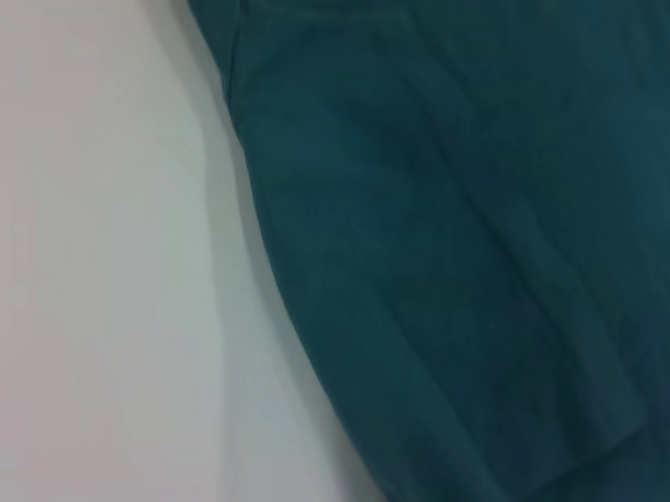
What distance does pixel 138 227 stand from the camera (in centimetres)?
21.6

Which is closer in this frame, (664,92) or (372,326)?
(372,326)

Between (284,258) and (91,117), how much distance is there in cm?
8.4

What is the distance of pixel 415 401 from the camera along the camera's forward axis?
8.48 inches

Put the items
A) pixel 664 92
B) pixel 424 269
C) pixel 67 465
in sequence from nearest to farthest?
1. pixel 67 465
2. pixel 424 269
3. pixel 664 92

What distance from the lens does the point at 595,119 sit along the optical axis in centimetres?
29.5

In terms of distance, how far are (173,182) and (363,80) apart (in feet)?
0.296

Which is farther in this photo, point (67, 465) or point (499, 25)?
point (499, 25)

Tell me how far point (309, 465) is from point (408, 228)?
9.4 cm

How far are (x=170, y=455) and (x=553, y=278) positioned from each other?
0.512 feet

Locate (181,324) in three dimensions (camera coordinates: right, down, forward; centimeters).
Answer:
(-4.8, 2.3, 20.8)

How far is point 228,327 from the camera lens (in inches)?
8.37

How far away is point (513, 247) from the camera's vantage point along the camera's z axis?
25.2 centimetres

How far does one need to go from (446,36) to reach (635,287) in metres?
0.131

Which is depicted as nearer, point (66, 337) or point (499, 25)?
point (66, 337)

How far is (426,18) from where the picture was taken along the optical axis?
27.4 cm

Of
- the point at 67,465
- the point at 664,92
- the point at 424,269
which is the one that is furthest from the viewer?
the point at 664,92

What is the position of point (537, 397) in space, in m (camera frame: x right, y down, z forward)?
(0.076, 0.052, 0.234)

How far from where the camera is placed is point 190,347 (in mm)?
207

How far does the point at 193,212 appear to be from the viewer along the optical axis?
0.223m

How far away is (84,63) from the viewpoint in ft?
0.763

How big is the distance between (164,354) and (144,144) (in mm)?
76

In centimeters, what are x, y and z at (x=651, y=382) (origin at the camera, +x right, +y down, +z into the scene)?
(12.5, 5.0, 24.9)
